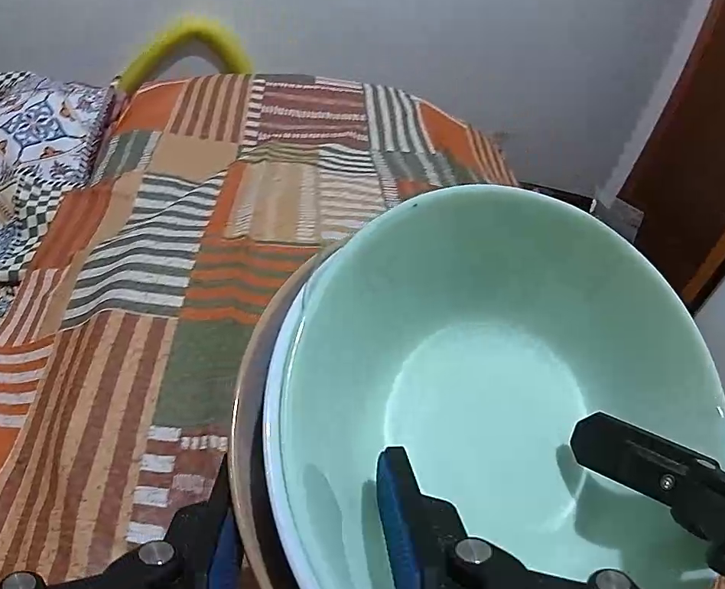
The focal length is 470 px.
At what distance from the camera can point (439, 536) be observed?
80mm

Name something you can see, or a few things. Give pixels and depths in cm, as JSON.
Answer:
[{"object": "stacked dishes", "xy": [502, 414], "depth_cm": 14.8}]

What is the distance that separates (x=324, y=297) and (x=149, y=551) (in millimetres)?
66

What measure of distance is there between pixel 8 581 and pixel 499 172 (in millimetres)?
892

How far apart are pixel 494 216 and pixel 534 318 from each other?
0.136 ft

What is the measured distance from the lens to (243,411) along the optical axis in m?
0.09

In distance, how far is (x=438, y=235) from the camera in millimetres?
138

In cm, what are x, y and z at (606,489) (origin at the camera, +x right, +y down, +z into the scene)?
(8.9, 6.6, 14.1)

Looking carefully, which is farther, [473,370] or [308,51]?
[308,51]

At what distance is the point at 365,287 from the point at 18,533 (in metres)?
0.27

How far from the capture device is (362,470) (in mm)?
119

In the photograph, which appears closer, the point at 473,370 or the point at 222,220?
the point at 473,370

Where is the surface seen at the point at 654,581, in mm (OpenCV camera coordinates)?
(96, 86, 107)

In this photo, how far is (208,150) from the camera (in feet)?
2.10

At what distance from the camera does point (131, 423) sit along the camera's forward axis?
27.2 centimetres

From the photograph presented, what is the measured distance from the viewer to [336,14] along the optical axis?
1.37 m

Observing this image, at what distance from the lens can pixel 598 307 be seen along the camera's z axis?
15.4cm

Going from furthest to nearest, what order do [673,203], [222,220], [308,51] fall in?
1. [673,203]
2. [308,51]
3. [222,220]
